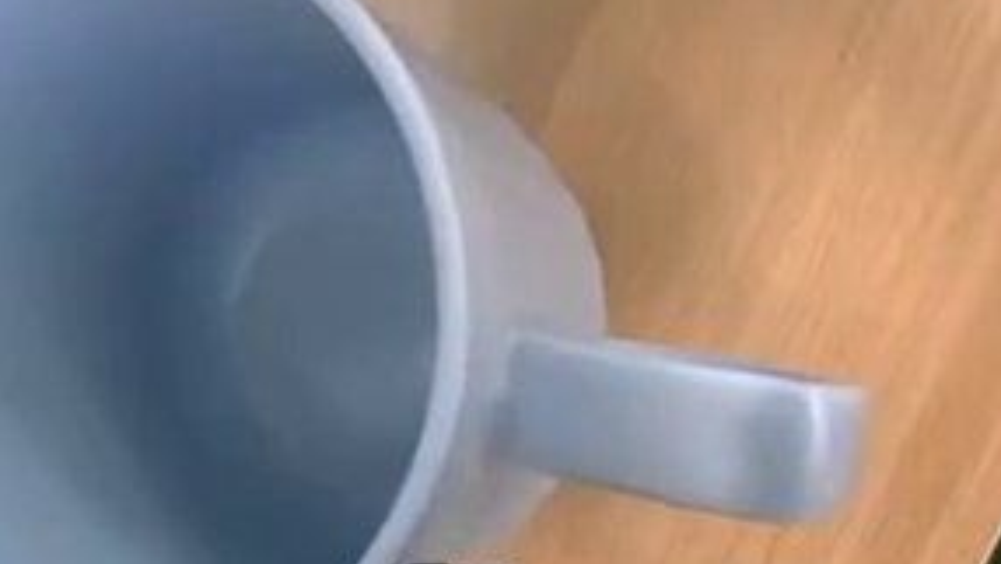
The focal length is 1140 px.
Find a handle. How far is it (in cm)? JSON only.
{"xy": [684, 432], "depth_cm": 9.3}
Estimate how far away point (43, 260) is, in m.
0.150
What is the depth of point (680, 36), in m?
0.177
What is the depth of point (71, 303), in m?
0.155
